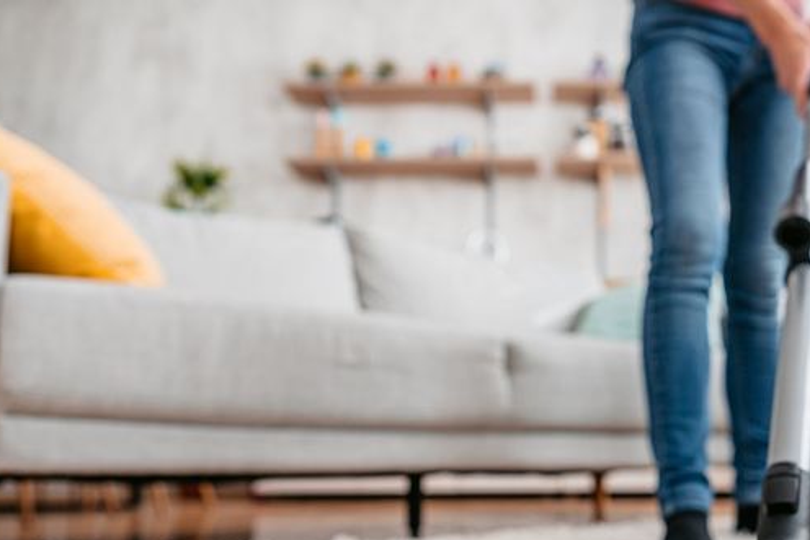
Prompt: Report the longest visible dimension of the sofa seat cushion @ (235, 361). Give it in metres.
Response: 0.764 m

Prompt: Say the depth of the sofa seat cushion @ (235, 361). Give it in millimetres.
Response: 1928 mm

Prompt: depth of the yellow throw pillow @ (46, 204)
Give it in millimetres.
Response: 1941 mm

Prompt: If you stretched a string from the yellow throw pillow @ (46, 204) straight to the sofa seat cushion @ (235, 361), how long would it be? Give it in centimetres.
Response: 37.8 cm

